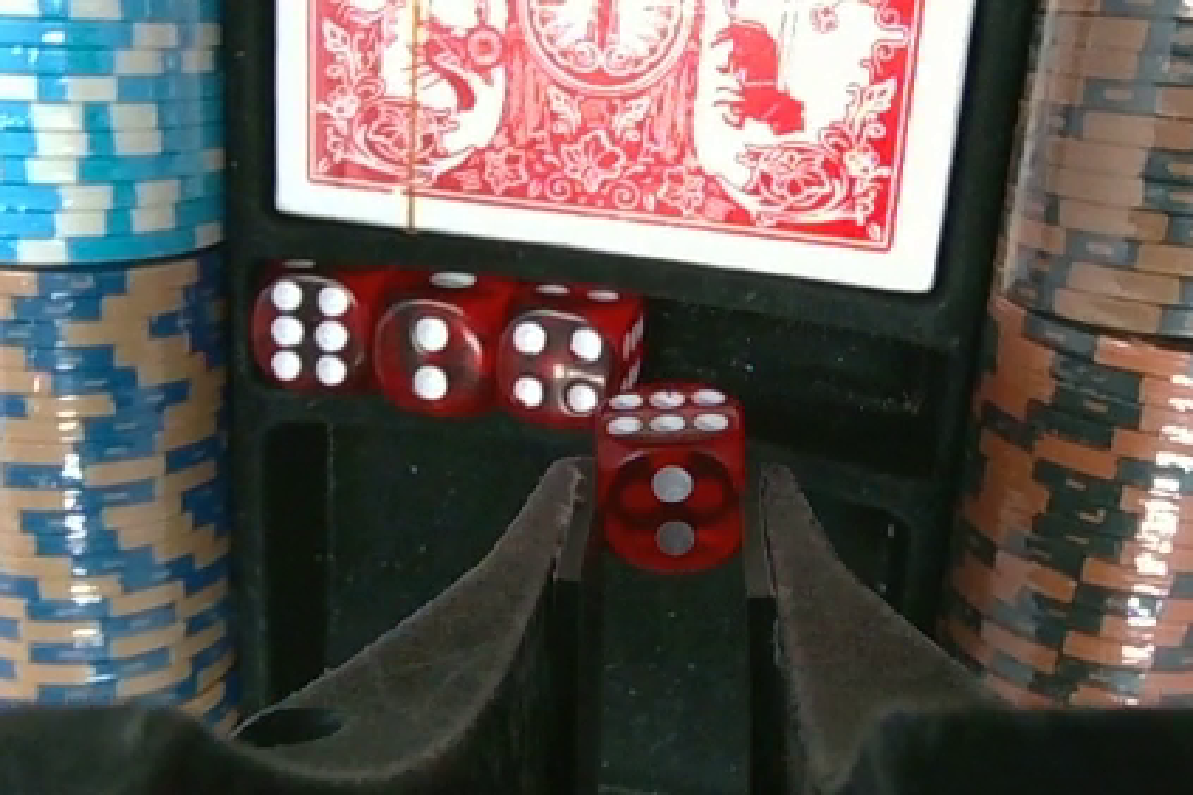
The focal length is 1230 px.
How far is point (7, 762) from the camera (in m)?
0.03
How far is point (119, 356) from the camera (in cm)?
16.0
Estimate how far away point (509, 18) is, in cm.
15.7
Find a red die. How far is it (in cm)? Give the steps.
Pixel: (667, 427)
Edges: (671, 384), (671, 570)
Apparent size = 570 - 384 = 186 px
Physical size ~ 2.3 cm
Distance from the camera = focal length * physical size / apparent size = 1230 * 2.3 / 186 = 15.2 cm
